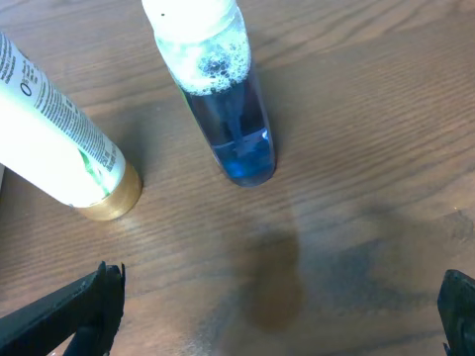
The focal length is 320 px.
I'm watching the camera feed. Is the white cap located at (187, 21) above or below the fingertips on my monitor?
In the frame, the white cap located at (187, 21) is above the fingertips.
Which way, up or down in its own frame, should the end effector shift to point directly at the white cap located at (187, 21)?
In gripper coordinates, pointing straight at the white cap located at (187, 21) requires the gripper to move up.
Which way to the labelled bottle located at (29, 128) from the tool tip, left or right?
Should be left.
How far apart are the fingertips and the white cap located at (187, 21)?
About 11.0 centimeters from the white cap located at (187, 21).
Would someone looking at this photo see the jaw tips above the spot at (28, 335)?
Yes.
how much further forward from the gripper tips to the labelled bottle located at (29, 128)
I'd say 7.7 centimeters.
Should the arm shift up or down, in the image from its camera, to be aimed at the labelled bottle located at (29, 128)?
Should be up.
